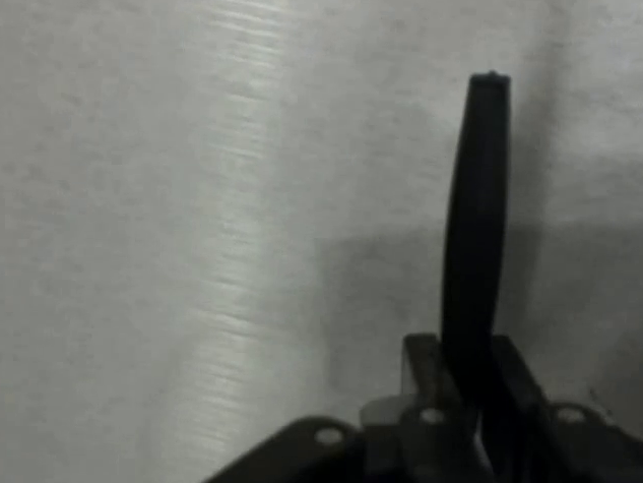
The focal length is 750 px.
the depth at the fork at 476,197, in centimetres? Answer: About 13.9 cm.
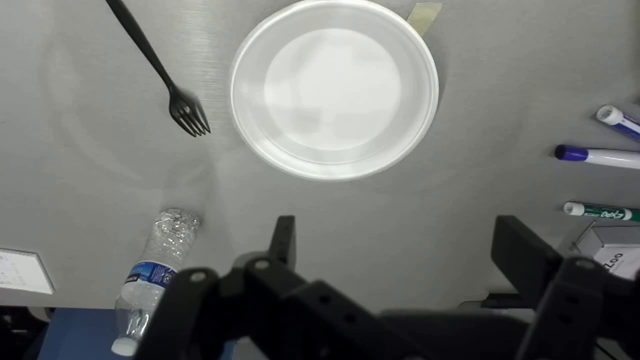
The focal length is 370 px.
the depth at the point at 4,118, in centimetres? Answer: About 44.8 cm.
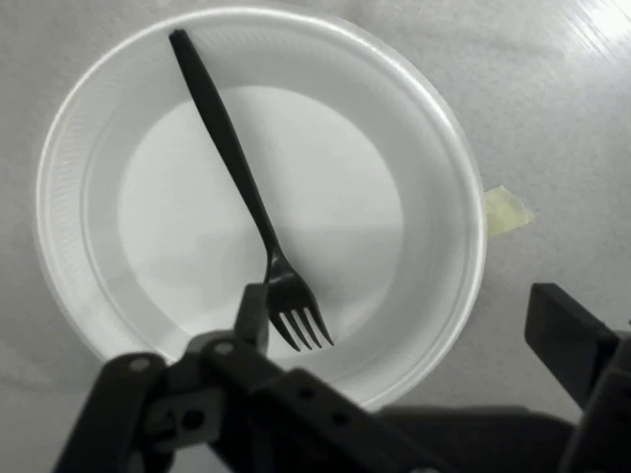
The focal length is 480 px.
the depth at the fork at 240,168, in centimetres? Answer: About 22.8 cm.
